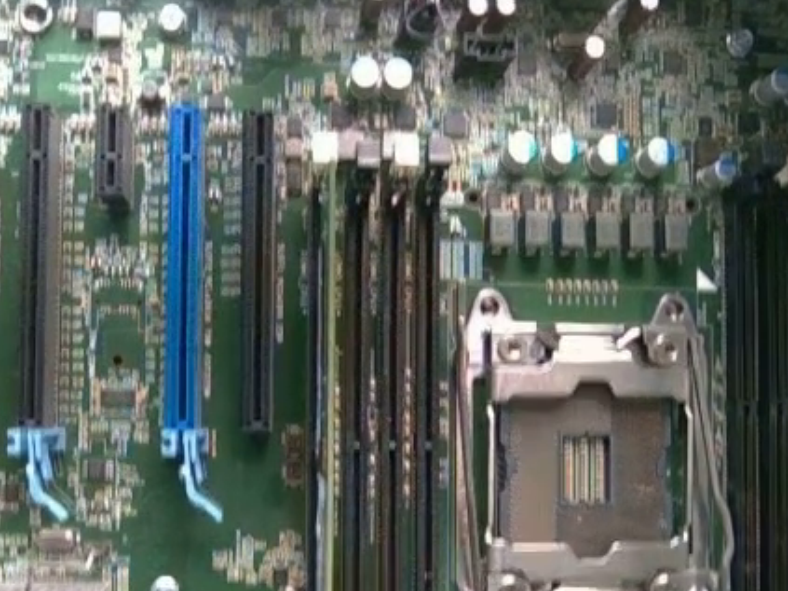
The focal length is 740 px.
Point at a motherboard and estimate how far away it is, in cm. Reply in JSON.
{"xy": [129, 554], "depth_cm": 20.9}
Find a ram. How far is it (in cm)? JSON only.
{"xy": [332, 405], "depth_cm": 21.1}
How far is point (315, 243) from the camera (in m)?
0.21
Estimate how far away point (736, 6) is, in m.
0.22
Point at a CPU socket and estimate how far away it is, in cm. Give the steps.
Position in the image: (584, 468)
Edges: (451, 469), (712, 464)
Size in pixels = sqrt((712 - 451)^2 + (469 - 464)^2) = 261 px
Actual size: about 7.9 cm
Distance = focal length * actual size / size in pixels = 740 * 7.9 / 261 = 22.4 cm
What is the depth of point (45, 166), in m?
0.20
